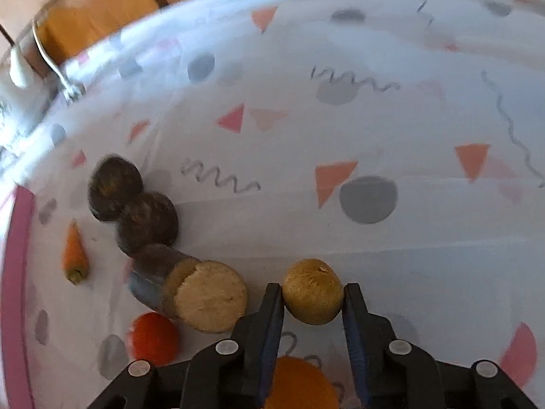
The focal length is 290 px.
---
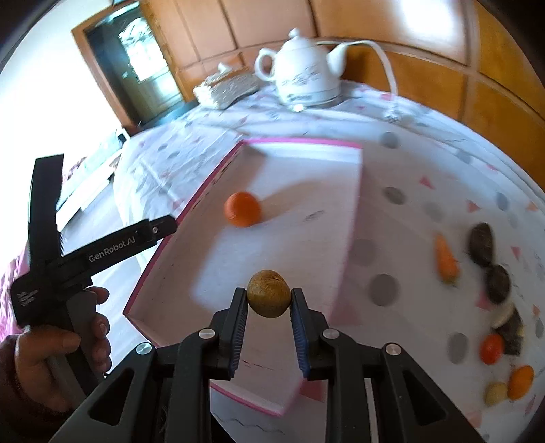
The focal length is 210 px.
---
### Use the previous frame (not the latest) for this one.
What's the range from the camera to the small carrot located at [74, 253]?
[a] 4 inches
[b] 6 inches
b

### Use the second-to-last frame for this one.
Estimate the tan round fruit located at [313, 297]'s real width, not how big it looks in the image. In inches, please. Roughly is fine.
1 inch

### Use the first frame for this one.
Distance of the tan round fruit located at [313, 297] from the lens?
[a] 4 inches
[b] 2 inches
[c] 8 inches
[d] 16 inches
a

